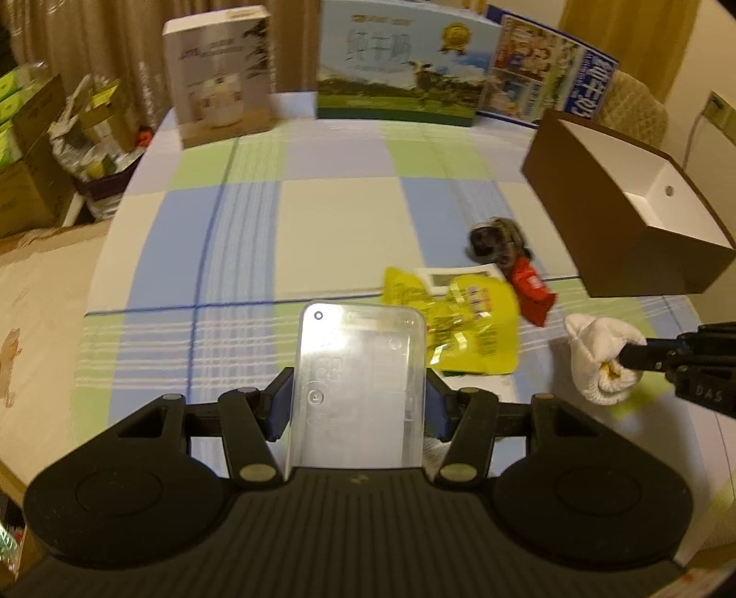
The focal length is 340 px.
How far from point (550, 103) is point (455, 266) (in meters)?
0.49

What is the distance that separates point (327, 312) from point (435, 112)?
1.635ft

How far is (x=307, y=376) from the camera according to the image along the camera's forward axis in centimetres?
13.2

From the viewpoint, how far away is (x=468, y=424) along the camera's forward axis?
3.18 inches

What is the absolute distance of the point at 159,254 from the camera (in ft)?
1.02

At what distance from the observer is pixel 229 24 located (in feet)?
0.99

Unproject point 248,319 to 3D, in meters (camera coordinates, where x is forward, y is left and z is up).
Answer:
(0.282, 0.095, -0.023)

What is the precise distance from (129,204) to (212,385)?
27.1 centimetres

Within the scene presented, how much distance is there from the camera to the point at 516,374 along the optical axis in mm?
275

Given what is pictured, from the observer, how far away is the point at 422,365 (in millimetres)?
136

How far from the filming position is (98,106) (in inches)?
23.87

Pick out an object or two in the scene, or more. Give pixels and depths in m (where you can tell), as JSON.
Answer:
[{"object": "clear lid", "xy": [356, 387]}, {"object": "checked cloth", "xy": [330, 221], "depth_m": 0.359}]

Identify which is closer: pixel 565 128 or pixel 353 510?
pixel 353 510

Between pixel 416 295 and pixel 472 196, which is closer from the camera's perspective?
pixel 416 295

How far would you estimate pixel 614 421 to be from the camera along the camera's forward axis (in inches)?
9.72

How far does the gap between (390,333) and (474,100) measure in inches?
20.65

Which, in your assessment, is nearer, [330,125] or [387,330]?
[387,330]

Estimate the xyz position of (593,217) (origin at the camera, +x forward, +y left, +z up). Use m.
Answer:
(0.323, -0.270, 0.086)
